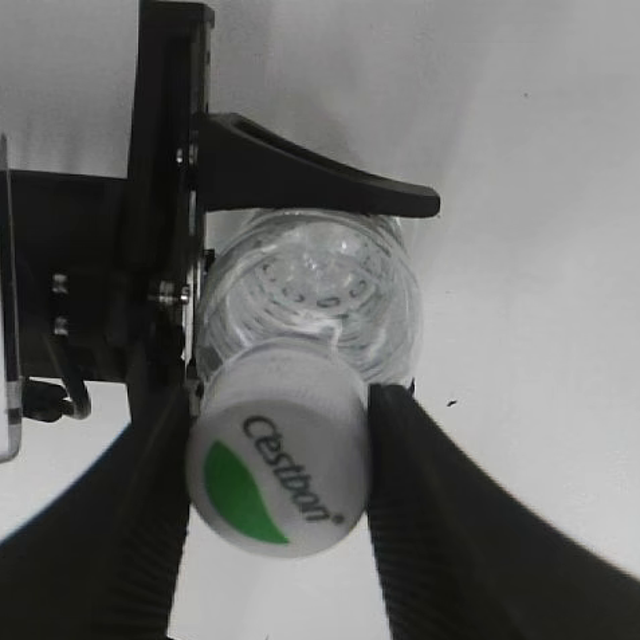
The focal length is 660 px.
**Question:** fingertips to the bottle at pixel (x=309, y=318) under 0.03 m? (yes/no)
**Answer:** no

